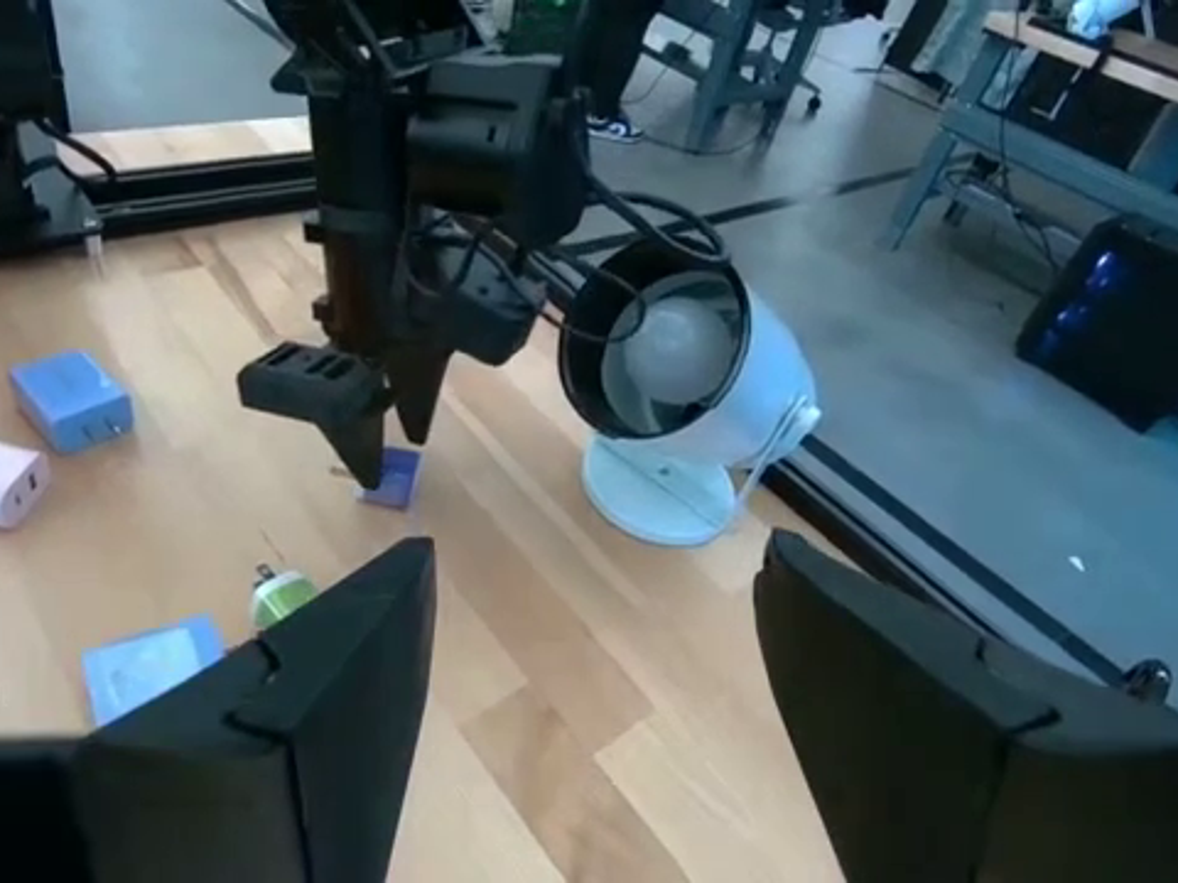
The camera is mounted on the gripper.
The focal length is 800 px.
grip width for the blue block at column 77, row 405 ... 5.3 centimeters
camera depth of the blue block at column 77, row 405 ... 45.4 centimeters
